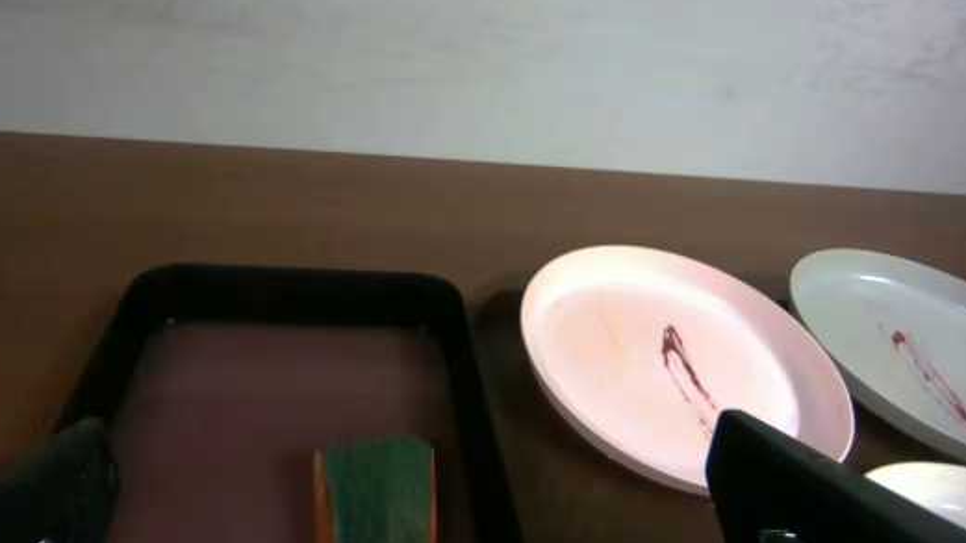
the smeared plate near x=957, y=492 forward distance from tips along the tool axis = 5 inches.
left or right from the fingertips to the dark tray near x=260, y=364 = Left.
lateral correction for the smeared plate near x=957, y=492 = 11 inches right.
the dark tray near x=260, y=364 forward separation from the fingertips along the tool axis = 8 inches.
